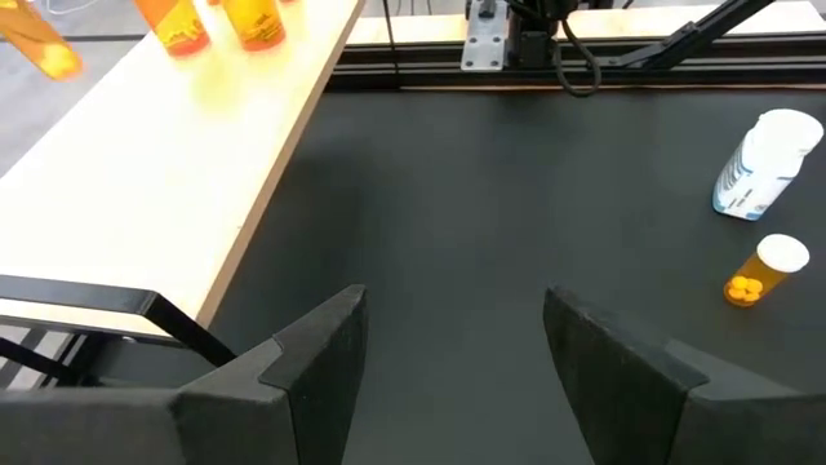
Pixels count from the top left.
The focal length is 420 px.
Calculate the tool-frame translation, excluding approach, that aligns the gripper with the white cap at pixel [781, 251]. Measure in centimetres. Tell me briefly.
It's 23.2cm right and 4.7cm down.
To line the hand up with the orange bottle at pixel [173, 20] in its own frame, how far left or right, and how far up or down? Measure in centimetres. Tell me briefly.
Move the gripper 20.7cm left and 10.6cm up.
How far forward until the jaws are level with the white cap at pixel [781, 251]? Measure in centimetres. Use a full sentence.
The gripper's remaining advance to be level with the white cap at pixel [781, 251] is 16.0cm.
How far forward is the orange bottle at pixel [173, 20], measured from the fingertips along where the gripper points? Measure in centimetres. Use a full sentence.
Only counting the approach direction, the orange bottle at pixel [173, 20] is forward of the fingertip plane by 27.5cm.
